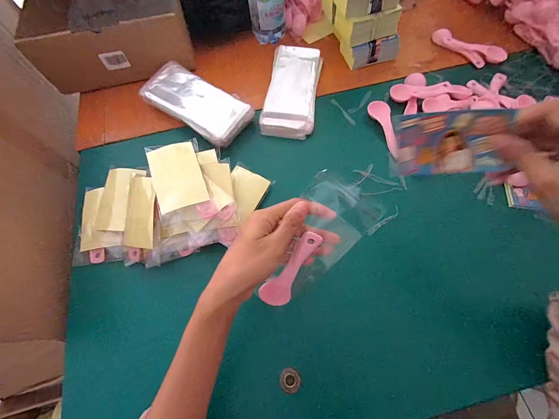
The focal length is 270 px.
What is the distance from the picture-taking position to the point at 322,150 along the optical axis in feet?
1.47

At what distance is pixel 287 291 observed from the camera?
30.6 centimetres

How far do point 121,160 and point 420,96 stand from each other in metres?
0.50

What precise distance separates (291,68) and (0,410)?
938mm

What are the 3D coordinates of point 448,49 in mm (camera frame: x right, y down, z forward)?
(323, -305, 518)

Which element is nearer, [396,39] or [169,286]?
[169,286]

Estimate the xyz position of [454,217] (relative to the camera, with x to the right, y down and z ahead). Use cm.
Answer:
(22.2, 1.0, 34.4)

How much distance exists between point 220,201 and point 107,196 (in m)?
0.18

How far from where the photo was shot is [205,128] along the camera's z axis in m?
0.42

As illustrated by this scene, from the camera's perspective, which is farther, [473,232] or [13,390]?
[13,390]

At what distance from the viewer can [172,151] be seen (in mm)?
359

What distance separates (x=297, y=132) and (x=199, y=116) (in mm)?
157

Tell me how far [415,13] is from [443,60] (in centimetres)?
15.3

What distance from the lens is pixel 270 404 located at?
389mm

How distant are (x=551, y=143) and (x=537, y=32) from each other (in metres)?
0.48

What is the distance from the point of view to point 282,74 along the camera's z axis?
1.610 ft

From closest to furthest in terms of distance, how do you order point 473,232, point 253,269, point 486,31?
point 253,269
point 473,232
point 486,31

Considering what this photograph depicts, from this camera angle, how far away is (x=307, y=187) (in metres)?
0.43

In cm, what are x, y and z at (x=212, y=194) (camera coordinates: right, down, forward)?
(-8.5, -1.9, 34.6)

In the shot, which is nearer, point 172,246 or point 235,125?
point 172,246

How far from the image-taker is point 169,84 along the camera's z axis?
1.518ft

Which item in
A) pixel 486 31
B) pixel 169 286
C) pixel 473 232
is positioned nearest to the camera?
pixel 473 232

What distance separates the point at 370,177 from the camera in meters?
0.41
